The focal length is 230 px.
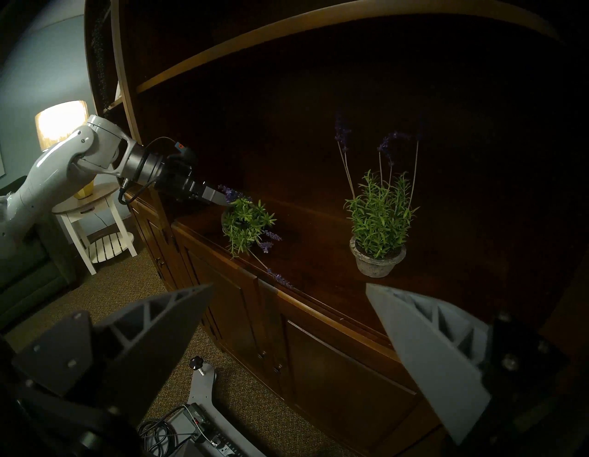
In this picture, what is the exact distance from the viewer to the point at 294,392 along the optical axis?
643mm

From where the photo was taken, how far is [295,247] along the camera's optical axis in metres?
0.531

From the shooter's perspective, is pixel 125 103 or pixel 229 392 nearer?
pixel 125 103

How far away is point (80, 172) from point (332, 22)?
1.623 ft

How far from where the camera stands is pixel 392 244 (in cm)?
38.3

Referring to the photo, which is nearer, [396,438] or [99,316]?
[396,438]

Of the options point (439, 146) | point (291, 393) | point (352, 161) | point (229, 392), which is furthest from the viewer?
point (229, 392)

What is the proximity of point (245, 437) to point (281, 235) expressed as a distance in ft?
2.743

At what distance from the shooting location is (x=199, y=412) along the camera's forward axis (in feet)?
2.400

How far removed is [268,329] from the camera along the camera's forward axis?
534 mm

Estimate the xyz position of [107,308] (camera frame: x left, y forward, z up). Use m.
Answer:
(1.259, 1.344, -0.563)

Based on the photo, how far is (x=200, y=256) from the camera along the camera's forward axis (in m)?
0.625

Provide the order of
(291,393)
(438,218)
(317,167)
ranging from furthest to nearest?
(291,393)
(317,167)
(438,218)

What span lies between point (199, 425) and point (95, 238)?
228.5cm

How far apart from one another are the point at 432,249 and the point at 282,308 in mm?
355

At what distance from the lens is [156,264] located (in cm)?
118.9

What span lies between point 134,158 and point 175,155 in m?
0.082

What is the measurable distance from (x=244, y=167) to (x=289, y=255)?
1.450 ft

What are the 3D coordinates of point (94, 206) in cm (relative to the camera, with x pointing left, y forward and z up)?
(156.0, 157.4, 15.9)

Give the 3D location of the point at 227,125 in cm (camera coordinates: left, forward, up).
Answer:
(22.3, 76.3, 35.7)

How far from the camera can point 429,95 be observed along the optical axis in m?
0.369

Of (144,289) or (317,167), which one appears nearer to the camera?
(317,167)

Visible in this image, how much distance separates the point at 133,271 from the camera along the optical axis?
1679 millimetres
